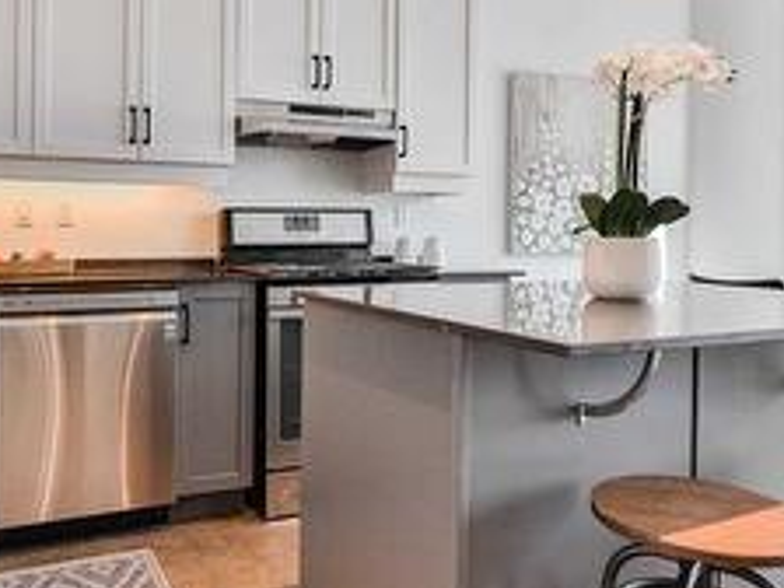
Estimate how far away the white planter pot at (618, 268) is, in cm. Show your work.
Opposite edges: (582, 268), (664, 268)
Physical span ≈ 19.7 cm
Apparent span = 664 − 582 = 82 px
Focal length ≈ 840 px
Distance from the camera = focal length × physical span ÷ apparent span = 840 × 19.7 ÷ 82 = 201.8 cm
